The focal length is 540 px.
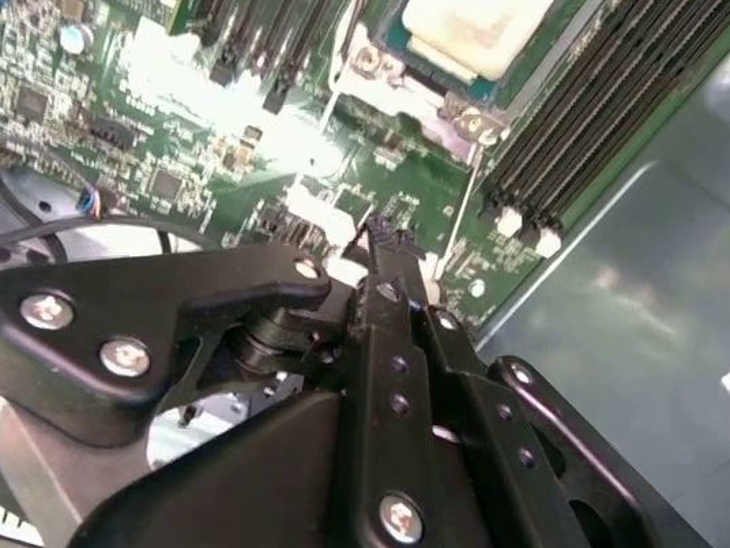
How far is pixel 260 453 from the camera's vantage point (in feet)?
0.224

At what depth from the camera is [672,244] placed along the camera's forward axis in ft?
0.625

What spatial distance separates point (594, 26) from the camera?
196 millimetres

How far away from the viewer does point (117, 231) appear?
253 mm

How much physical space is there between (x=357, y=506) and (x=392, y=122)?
0.177 metres

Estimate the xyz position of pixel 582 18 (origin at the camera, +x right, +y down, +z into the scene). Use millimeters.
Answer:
(76, -90, 194)

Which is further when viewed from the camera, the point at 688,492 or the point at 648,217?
the point at 648,217

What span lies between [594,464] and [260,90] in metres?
0.156

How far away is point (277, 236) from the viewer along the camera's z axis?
24.2cm

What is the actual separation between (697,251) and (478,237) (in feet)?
0.287

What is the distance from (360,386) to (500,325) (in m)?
0.192

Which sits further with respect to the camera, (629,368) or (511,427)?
(629,368)

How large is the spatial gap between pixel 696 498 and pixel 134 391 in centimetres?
14.4

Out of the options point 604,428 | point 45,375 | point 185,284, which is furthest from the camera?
point 604,428

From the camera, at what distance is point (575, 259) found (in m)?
0.234

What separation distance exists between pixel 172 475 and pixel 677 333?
0.165 m

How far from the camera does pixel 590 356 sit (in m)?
0.202

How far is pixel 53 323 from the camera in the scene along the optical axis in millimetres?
66

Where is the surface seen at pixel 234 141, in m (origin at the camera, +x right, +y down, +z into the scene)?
(-0.053, -0.054, 0.218)

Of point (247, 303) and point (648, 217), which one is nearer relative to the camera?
point (247, 303)

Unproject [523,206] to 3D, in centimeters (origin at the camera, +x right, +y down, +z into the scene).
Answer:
(6.4, -2.7, 22.0)

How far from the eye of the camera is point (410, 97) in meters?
0.202

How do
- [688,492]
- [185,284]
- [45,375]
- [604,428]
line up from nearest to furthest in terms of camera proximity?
1. [45,375]
2. [185,284]
3. [688,492]
4. [604,428]
